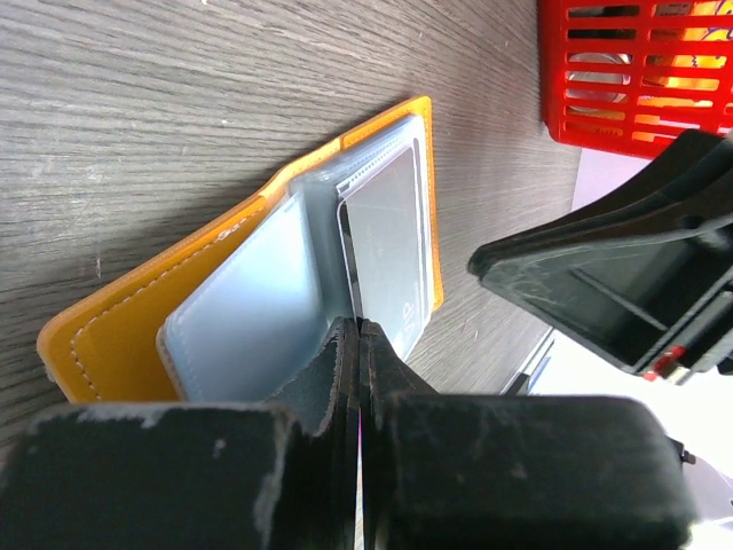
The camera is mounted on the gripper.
- Left or right of the gripper: the tan-orange bifold card holder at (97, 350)?
- left
